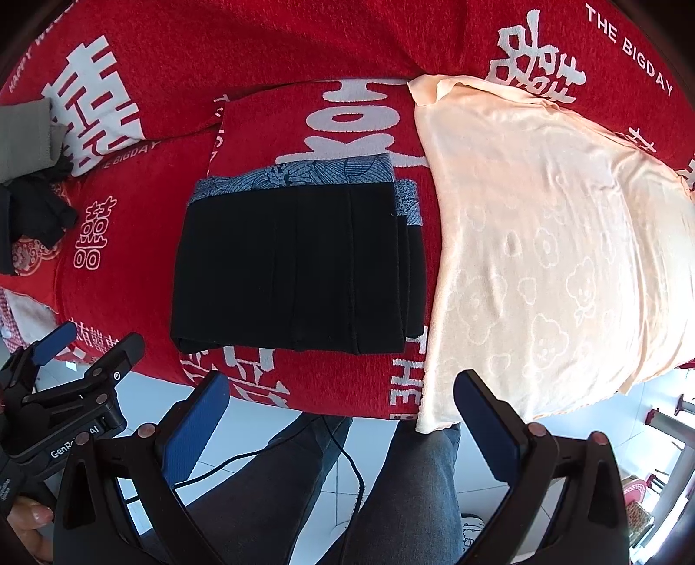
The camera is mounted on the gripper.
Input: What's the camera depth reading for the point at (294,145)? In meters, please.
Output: Approx. 0.337 m
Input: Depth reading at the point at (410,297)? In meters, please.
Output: Approx. 0.245 m
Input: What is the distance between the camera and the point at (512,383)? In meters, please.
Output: Approx. 0.268 m
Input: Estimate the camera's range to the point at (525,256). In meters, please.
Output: Approx. 0.267 m
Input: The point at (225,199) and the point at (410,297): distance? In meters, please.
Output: Approx. 0.219 m
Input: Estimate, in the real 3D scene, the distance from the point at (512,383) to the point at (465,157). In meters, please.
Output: Approx. 0.294 m
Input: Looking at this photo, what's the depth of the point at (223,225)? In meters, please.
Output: Approx. 0.257 m
